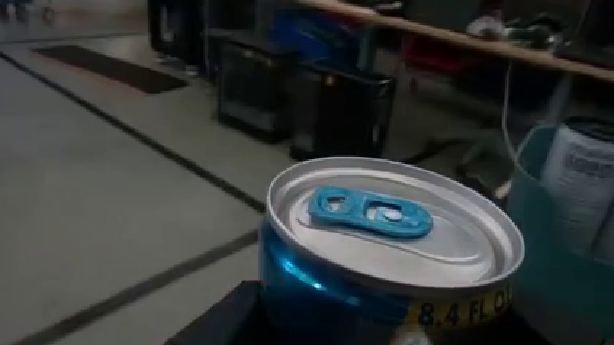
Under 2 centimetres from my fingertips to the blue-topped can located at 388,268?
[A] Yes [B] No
B
